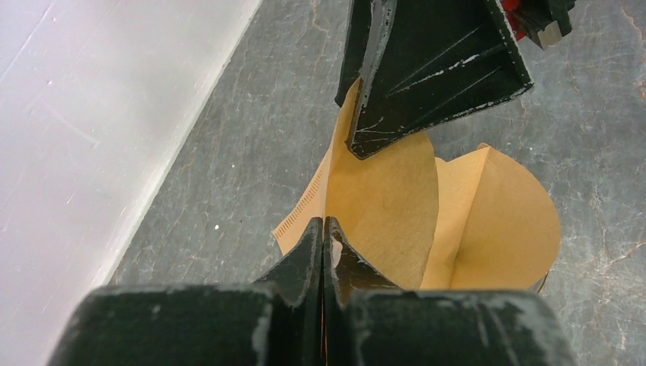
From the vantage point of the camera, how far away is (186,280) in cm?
48.5

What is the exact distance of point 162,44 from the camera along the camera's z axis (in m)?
0.519

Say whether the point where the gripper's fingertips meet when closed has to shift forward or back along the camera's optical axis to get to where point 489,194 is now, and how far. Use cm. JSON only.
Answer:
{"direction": "forward", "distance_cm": 8.6}

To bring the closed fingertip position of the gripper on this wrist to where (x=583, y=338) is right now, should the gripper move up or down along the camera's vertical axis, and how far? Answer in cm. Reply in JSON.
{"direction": "down", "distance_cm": 12.8}

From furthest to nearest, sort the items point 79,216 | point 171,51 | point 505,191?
point 171,51 > point 79,216 > point 505,191

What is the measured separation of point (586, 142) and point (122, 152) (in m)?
0.633

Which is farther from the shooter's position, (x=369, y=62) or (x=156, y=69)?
(x=156, y=69)

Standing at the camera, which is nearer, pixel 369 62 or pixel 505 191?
pixel 369 62

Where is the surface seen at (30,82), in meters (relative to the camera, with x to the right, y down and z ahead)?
(-0.367, -0.125, 0.403)

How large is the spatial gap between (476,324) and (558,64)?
0.480m

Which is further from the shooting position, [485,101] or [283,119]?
[283,119]

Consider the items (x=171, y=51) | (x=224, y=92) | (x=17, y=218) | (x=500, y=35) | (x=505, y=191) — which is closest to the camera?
(x=500, y=35)

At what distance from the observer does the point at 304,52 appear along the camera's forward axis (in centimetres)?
54.5

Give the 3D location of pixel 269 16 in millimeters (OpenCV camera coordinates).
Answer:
(-108, -308, 603)

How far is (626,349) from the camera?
0.298m

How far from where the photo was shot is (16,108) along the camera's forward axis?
0.399 m

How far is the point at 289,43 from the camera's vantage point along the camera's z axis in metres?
0.563

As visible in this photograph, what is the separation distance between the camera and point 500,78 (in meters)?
0.126

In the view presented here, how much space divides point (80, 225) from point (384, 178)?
53.3 centimetres

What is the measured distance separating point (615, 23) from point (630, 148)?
0.529ft

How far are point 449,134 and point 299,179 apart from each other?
0.210 metres

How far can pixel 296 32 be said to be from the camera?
22.25 inches

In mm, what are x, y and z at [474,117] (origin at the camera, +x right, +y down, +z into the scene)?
(184, -84, 412)

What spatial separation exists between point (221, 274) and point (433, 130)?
352mm

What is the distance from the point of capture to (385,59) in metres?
0.129

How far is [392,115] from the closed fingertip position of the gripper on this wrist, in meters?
0.058

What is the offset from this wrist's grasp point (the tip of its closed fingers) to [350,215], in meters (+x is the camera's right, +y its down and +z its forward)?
(0.013, -0.003, 0.014)
